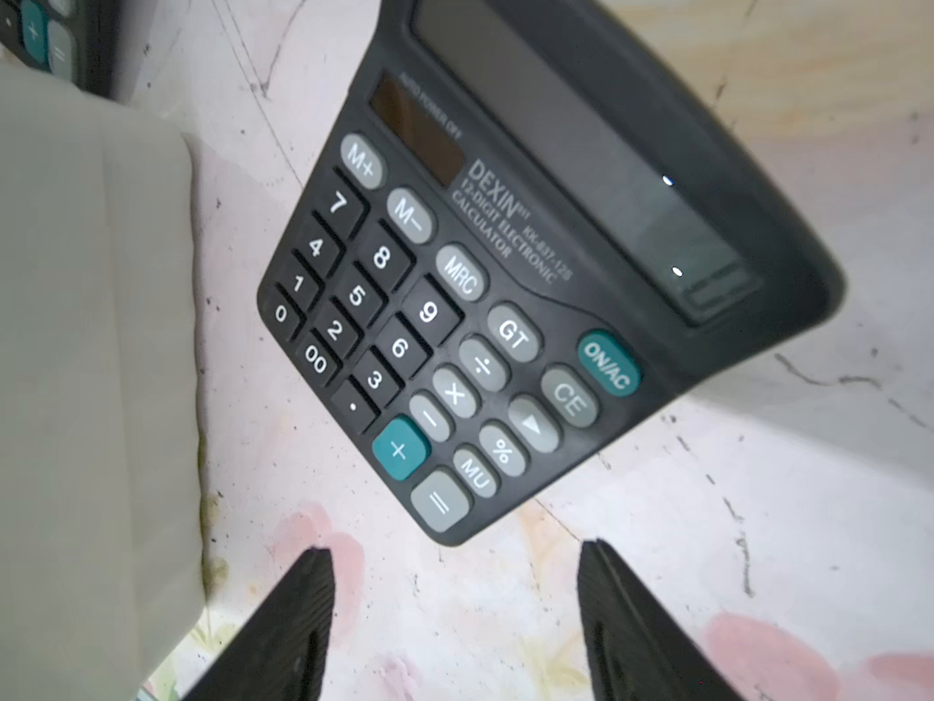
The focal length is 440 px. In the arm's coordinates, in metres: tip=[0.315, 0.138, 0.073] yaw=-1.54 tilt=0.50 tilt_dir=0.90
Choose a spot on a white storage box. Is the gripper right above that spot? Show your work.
White storage box: at (0, 342)
Spot straight below the gripper: (508, 475)
Gap right in the picture ≈ -0.140 m
Gap up in the picture ≈ 0.036 m
Picture right, in the arm's axes = (cos(yaw), sin(yaw)) = (cos(-1.54), sin(-1.54)) = (0.031, -1.000)
Picture up, in the arm's axes = (-sin(yaw), cos(yaw)) = (1.000, 0.031)
Move = gap right × picture right + gap up × picture up = -0.140 × (0.031, -1.000) + 0.036 × (1.000, 0.031) = (0.032, 0.141) m
Goal = tip + move = (0.315, 0.138) + (0.032, 0.141) = (0.347, 0.279) m
Length of the move = √(0.032² + 0.141²) = 0.145 m
Lined up (within 0.02 m)? 0.145 ≥ 0.02, so no
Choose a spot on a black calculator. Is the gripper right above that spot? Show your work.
Black calculator: at (509, 275)
Spot straight below the gripper: (508, 475)
Gap right in the picture ≈ 0.000 m
Gap up in the picture ≈ 0.057 m
Picture right, in the arm's axes = (cos(yaw), sin(yaw)) = (cos(-1.54), sin(-1.54)) = (0.031, -1.000)
Picture up, in the arm's axes = (-sin(yaw), cos(yaw)) = (1.000, 0.031)
Move = gap right × picture right + gap up × picture up = 0.000 × (0.031, -1.000) + 0.057 × (1.000, 0.031) = (0.057, 0.002) m
Goal = tip + move = (0.315, 0.138) + (0.057, 0.002) = (0.372, 0.140) m
Length of the move = √(0.057² + 0.002²) = 0.057 m
Lined up (within 0.02 m)? 0.057 ≥ 0.02, so no
